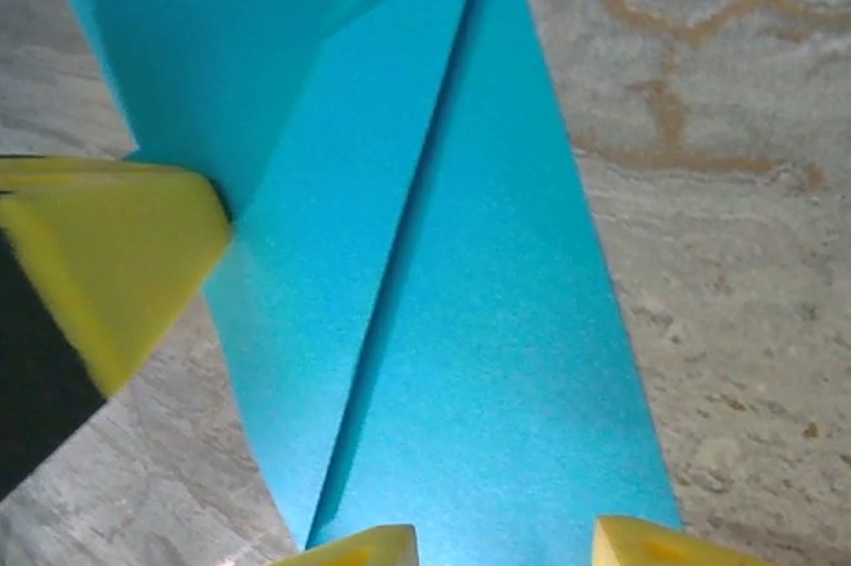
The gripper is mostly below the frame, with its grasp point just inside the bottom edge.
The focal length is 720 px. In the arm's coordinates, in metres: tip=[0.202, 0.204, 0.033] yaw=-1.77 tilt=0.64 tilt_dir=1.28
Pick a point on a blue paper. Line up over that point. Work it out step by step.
Blue paper: at (412, 300)
Going straight down, the gripper lands at: (589, 472)
Offset right in the image ≈ -0.032 m
Offset up in the image ≈ 0.021 m
Image right, in the arm's axes = (cos(yaw), sin(yaw)) = (cos(-1.77), sin(-1.77)) = (-0.198, -0.980)
Image up, in the arm's axes = (-sin(yaw), cos(yaw)) = (0.980, -0.198)
Move = offset right * image right + offset up * image up = -0.032 * (-0.198, -0.980) + 0.021 * (0.980, -0.198) = (0.027, 0.027) m
Goal = tip + move = (0.202, 0.204) + (0.027, 0.027) = (0.229, 0.231) m
Distance to move = sqrt(0.027^2 + 0.027^2) = 0.038 m
Lined up already (within 0.02 m)? 0.038 >= 0.02, so no
